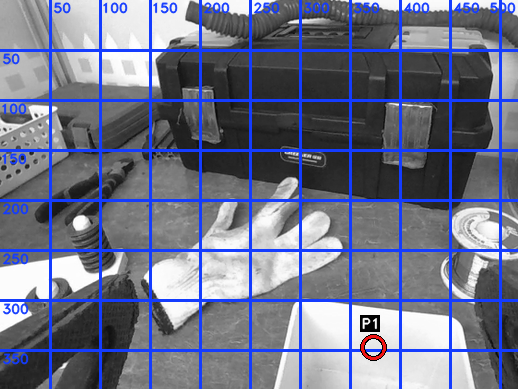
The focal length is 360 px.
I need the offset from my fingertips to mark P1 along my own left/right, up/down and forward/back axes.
right: 2.3 inches / down: 6.1 inches / forward: 4.0 inches
